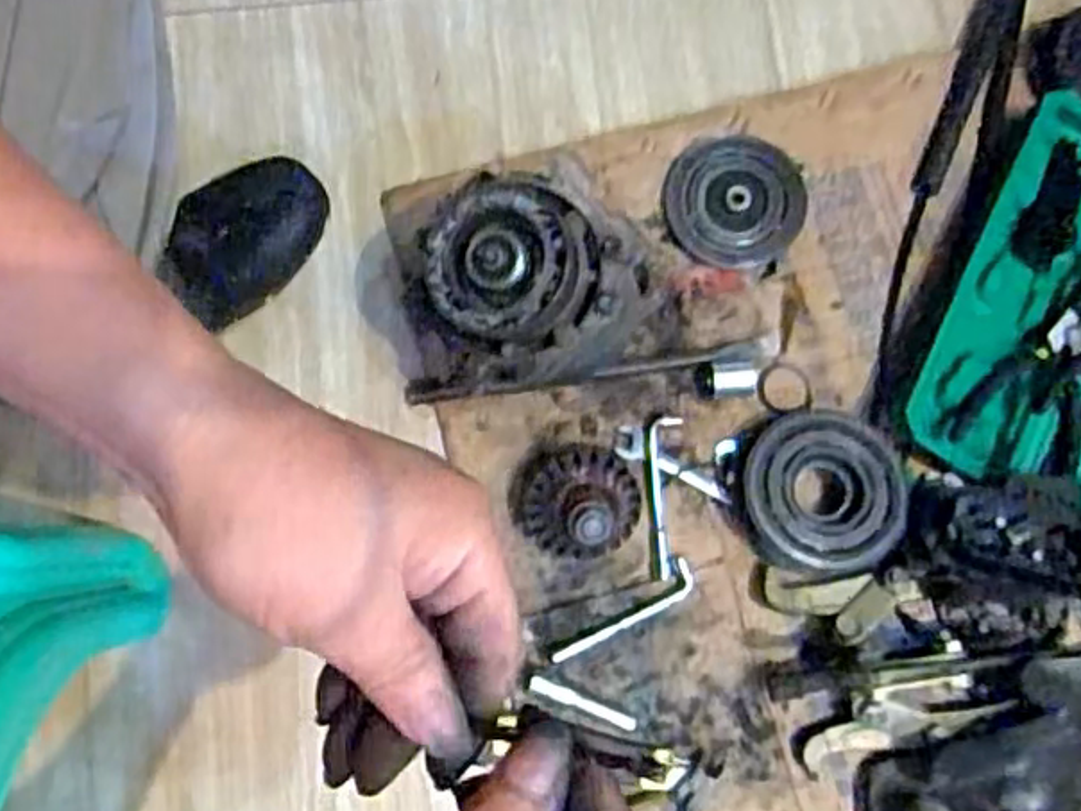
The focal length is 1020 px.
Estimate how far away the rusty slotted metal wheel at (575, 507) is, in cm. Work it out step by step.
Opposite edges: (509, 500), (641, 500)
Actual size ~ 9.2 cm
Size in the image = 641 - 509 = 132 px
Distance = focal length * actual size / size in the image = 1020 * 9.2 / 132 = 71.1 cm
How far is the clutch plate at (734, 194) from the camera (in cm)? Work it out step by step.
Opposite edges: (660, 203), (808, 203)
Actual size ~ 11.4 cm
Size in the image = 808 - 660 = 148 px
Distance = focal length * actual size / size in the image = 1020 * 11.4 / 148 = 78.6 cm
